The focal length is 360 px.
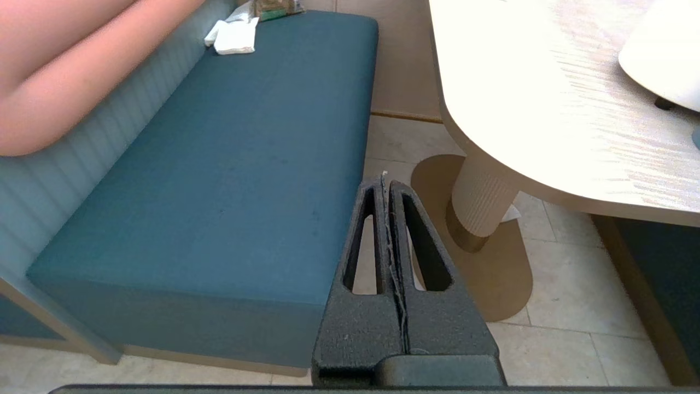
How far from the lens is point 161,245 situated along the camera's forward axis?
1.829 feet

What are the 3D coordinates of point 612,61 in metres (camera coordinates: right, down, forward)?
(0.409, -0.223, 0.543)

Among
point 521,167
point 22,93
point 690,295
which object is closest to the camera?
point 521,167

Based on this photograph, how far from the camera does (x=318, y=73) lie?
969mm

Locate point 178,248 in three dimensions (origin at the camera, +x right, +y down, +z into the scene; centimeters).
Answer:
(-26.8, 6.8, 55.7)

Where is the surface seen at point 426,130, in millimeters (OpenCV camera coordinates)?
(358, -343, 1640)

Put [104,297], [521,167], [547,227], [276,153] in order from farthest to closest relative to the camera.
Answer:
[547,227]
[276,153]
[104,297]
[521,167]

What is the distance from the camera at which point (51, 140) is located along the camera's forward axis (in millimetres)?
504

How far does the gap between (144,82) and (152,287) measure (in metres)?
0.484

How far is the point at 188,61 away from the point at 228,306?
0.713 m

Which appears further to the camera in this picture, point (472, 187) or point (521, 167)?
point (472, 187)

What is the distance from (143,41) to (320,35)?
0.613 m

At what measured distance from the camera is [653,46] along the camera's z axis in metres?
0.445

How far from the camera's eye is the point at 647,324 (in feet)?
3.391

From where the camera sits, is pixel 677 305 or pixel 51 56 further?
pixel 677 305

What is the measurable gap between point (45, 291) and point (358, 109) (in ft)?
2.283

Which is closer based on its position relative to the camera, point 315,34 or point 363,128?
point 363,128

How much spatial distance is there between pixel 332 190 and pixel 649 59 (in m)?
0.503

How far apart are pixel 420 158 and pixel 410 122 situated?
0.258m

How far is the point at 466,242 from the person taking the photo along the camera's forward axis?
1.150 meters

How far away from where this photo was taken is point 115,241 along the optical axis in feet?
1.819

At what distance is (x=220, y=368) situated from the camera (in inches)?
33.44

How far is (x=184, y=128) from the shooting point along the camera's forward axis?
0.765 m
